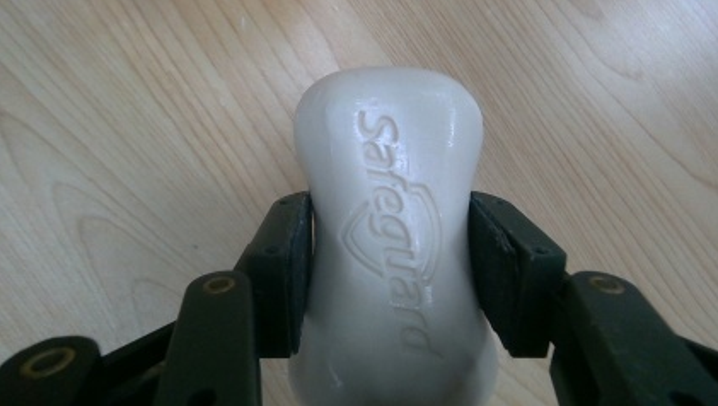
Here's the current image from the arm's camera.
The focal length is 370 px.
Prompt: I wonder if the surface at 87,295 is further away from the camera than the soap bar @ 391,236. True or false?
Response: true

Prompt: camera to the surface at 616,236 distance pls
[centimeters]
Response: 16.4 cm

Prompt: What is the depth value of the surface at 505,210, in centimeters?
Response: 8.5 cm

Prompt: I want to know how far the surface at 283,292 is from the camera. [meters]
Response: 0.068 m

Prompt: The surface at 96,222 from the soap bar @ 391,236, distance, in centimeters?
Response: 11.9 cm

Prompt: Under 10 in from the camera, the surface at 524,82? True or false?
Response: true

